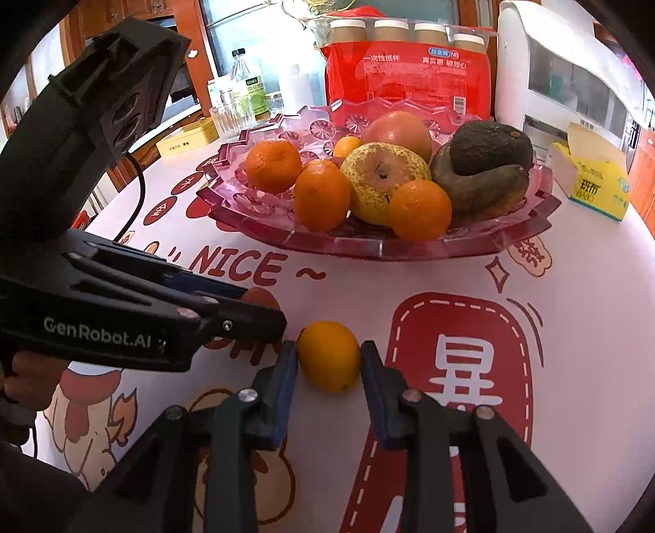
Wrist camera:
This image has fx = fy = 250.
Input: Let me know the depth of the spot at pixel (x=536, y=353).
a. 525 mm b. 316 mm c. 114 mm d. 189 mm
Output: c
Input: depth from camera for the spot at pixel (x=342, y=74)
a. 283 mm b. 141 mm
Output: a
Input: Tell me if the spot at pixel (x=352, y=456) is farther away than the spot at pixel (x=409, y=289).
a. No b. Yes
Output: a
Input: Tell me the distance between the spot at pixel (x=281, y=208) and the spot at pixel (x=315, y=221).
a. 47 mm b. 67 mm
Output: a
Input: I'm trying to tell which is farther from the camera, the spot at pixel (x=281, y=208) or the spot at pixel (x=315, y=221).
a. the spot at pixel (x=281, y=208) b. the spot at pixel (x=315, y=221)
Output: a
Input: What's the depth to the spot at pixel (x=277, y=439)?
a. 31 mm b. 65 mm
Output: b
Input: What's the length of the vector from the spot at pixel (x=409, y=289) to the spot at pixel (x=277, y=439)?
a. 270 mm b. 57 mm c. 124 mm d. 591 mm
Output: c
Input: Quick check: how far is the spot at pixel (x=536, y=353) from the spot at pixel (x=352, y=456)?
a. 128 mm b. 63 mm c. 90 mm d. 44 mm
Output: a
